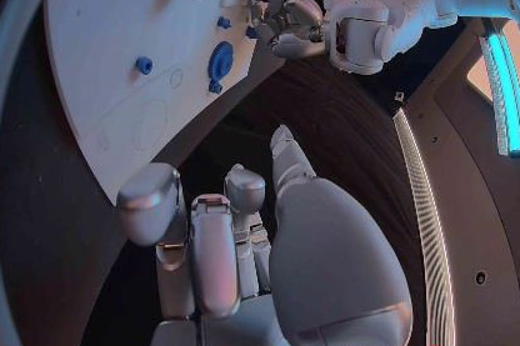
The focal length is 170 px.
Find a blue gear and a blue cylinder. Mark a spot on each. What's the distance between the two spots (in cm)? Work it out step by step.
Blue gear: pixel (221, 60), depth ≈ 24.0 cm
Blue cylinder: pixel (148, 63), depth ≈ 10.6 cm
Gap across the image ≈ 8.7 cm
Depth gap = 24.0 - 10.6 = 13.4 cm
Distance = sqrt(gap across the image^2 + depth gap^2) = sqrt(8.7^2 + 13.4^2) = 16.0 cm
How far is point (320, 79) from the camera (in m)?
1.581
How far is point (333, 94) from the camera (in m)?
1.533
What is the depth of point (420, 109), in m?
2.046
